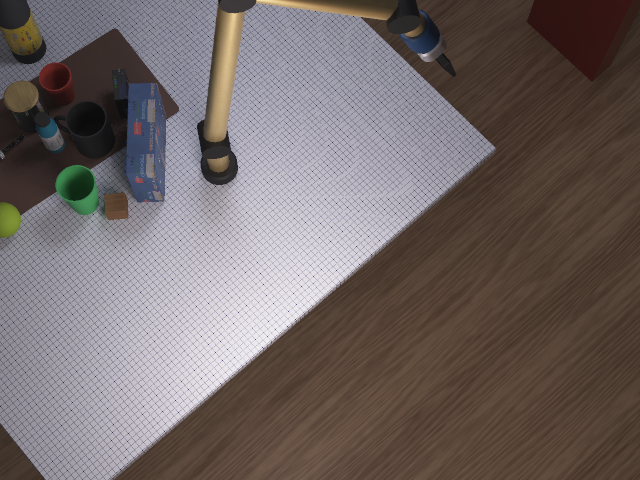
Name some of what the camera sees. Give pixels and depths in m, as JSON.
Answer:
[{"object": "box", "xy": [121, 91], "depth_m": 2.370}]

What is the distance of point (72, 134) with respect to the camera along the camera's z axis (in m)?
2.325

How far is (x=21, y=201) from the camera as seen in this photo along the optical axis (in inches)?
93.79

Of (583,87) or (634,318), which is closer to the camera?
(634,318)

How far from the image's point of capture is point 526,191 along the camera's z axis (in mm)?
3306

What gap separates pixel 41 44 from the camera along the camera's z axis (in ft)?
8.105

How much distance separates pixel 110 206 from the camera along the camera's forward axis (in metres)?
2.337

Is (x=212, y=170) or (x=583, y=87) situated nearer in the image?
(x=212, y=170)

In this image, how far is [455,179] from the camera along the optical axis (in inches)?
94.85

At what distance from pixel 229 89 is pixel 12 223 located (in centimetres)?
59.0

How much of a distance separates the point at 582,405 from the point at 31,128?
1663 mm

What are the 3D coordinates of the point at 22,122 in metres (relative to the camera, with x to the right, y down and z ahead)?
(-0.634, -0.250, 2.383)

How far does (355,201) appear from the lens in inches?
94.11

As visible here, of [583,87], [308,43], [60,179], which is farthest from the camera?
[583,87]

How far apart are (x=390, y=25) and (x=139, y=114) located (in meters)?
0.621

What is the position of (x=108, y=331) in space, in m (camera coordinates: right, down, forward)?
(-0.433, 0.187, 2.290)

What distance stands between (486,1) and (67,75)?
1588 millimetres

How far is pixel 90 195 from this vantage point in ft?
7.479
